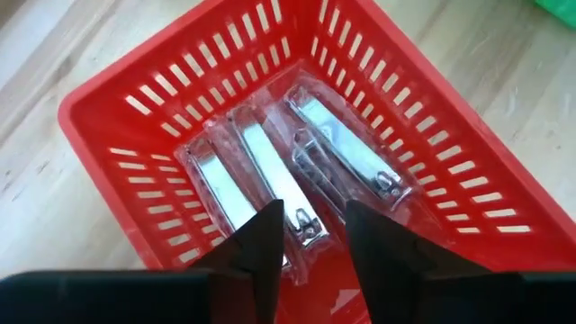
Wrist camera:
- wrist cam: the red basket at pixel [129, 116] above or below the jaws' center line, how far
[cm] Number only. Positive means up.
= 3.4
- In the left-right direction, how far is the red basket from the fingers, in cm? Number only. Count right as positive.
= -7.4
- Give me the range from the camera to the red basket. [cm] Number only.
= 11.4
